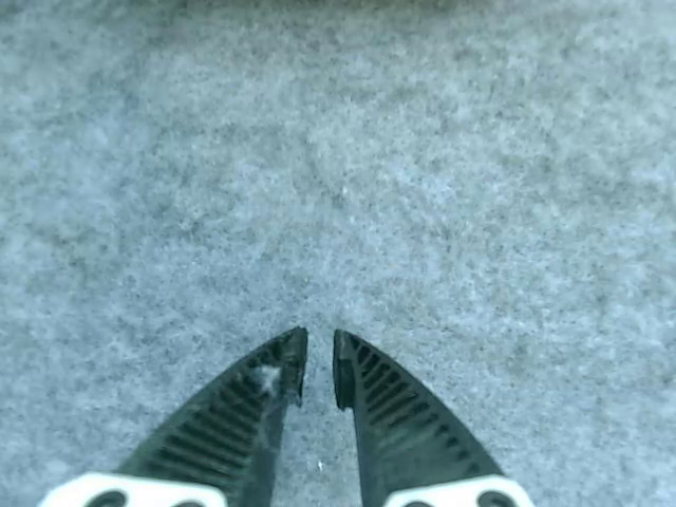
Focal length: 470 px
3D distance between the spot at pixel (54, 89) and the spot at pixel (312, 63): 3 inches.
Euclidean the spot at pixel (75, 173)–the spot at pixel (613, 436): 7 inches.
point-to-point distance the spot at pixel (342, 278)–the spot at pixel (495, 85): 3 inches.
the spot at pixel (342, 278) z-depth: 6 inches.
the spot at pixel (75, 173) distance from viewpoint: 6 inches.
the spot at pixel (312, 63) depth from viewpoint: 6 inches.
